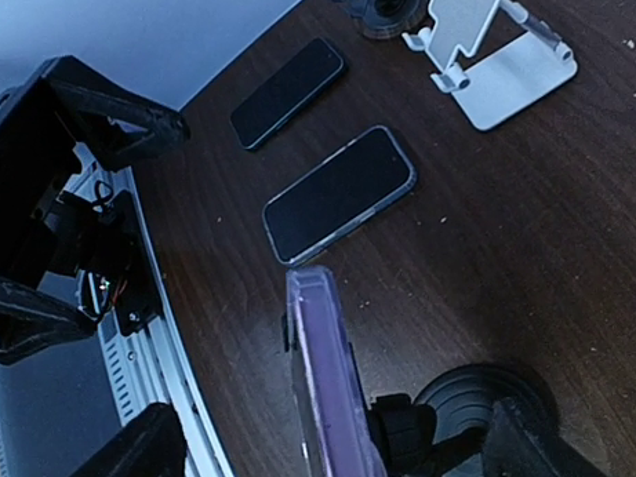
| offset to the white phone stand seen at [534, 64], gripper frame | 18.5 cm to the right, 2.8 cm up, 33.1 cm forward |
